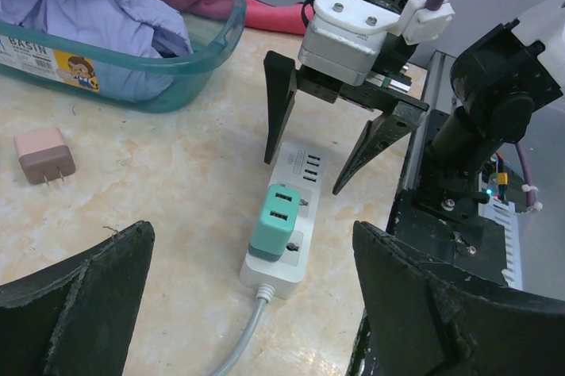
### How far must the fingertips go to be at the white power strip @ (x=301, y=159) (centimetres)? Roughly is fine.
Distance is 21 cm.

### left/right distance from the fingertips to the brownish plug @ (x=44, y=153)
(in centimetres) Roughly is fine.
Something like 19 cm left.

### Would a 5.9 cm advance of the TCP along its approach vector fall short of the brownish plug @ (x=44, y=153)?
Yes.

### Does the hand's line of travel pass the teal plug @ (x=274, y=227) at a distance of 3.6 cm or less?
No.

